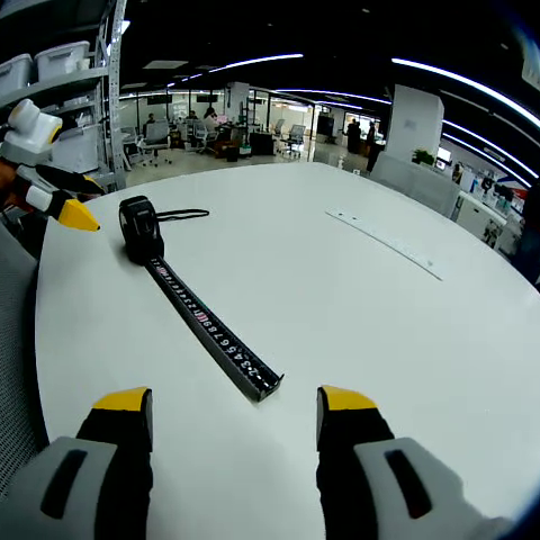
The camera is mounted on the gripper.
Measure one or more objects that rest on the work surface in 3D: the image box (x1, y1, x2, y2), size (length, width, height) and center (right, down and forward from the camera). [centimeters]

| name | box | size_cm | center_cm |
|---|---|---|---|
| black tape measure | [119, 196, 282, 402] | [27.9, 4.6, 7.7] | [-9.3, 0.8, 22.8] |

